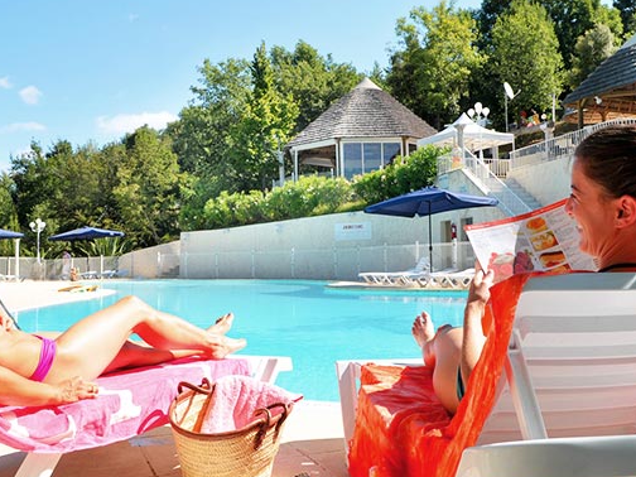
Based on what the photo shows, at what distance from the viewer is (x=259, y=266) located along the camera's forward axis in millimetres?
23598

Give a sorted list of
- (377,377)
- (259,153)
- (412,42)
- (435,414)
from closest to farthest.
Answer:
(435,414) → (377,377) → (259,153) → (412,42)

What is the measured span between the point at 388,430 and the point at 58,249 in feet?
107

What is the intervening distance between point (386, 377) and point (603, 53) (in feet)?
125

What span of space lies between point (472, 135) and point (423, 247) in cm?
616

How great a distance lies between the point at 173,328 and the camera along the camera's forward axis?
2.68m

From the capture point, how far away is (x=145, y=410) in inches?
89.0

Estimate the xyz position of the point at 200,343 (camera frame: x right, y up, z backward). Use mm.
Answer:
(-565, -505, -2786)

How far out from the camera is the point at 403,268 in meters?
17.7

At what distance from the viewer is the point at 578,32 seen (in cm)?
3958

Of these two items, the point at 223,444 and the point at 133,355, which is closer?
the point at 223,444

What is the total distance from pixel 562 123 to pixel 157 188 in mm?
22114

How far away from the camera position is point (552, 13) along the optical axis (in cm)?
4103

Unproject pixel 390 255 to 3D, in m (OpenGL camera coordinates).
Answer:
(2.27, -0.53, -18.05)

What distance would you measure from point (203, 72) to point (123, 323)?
3432 cm

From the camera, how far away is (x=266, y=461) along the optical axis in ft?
6.95

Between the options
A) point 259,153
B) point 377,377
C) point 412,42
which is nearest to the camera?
point 377,377

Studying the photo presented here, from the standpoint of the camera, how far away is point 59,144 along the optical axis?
37.4m

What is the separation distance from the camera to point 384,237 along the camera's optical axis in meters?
20.3

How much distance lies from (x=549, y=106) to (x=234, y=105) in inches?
733

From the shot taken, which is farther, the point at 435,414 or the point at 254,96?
the point at 254,96

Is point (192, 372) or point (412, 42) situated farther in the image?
point (412, 42)

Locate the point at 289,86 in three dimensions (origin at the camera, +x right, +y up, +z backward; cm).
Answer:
(-178, 954, -3624)
